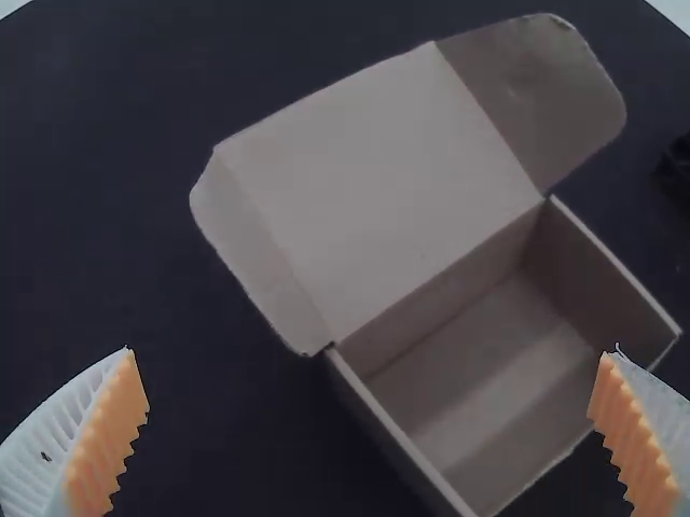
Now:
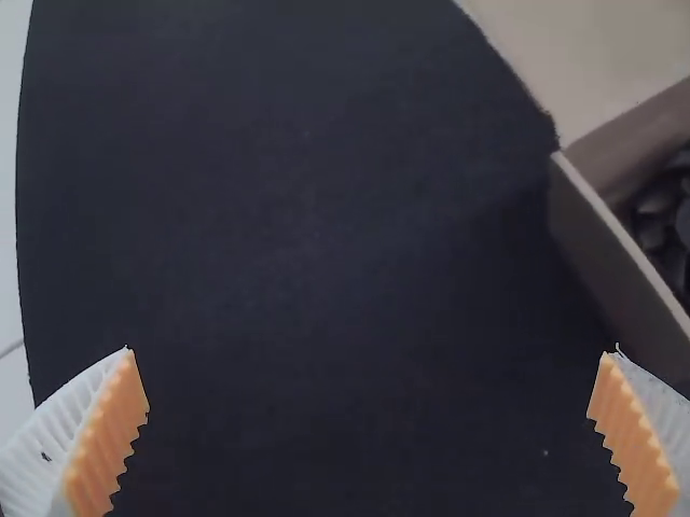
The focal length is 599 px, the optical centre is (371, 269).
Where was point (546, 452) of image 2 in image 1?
out of view
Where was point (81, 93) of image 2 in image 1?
out of view
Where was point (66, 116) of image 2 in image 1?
out of view
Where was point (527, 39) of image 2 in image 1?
[302, 240]
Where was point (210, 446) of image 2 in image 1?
out of view
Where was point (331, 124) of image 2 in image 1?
[145, 293]
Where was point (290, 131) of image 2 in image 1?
[111, 300]
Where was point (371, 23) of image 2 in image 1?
[182, 182]
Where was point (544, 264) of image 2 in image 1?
[337, 426]
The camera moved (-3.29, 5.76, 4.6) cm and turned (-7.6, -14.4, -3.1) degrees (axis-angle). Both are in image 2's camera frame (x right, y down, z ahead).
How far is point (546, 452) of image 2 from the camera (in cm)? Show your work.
In image 1: out of view, so can't triangulate
Depth ≈ 30.2 cm
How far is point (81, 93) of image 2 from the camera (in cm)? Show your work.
In image 1: out of view, so can't triangulate
Depth ≈ 51.5 cm
